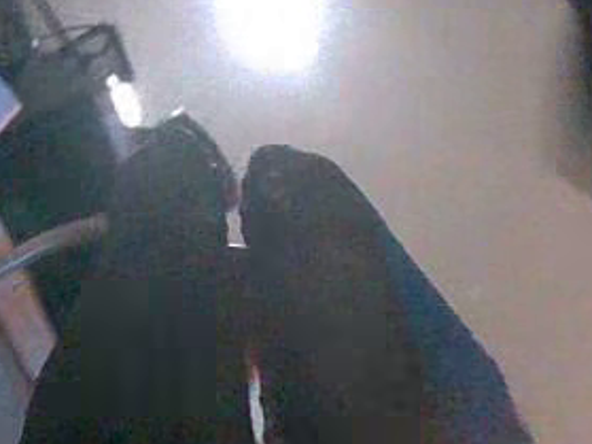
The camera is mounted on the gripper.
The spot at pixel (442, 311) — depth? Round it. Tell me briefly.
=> 8 centimetres.
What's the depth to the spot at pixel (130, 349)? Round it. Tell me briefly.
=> Its depth is about 7 centimetres.
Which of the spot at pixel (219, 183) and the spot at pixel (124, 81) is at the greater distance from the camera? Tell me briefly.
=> The spot at pixel (124, 81) is more distant.
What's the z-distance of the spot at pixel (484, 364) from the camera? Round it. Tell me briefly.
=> 7 centimetres or so.
